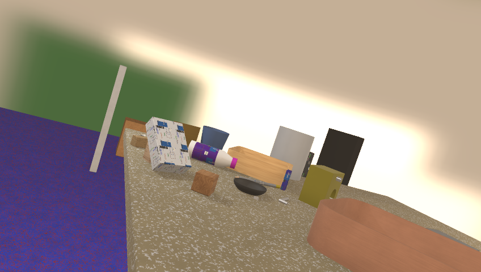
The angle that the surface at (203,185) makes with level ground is 90°.
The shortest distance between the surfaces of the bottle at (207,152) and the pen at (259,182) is 5.9 cm.
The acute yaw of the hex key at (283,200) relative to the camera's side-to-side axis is 60°.
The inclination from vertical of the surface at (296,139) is 0°.
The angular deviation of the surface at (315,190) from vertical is 0°.
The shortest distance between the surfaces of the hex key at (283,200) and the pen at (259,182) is 8.7 cm.
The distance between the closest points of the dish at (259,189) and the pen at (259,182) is 4.7 cm.
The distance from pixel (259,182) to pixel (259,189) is 8.7 cm.
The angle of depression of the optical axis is 5°.
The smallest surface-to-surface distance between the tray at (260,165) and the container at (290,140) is 1.4 cm.
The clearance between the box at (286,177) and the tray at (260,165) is 0.6 cm.
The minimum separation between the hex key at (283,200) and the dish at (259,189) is 3.5 cm.
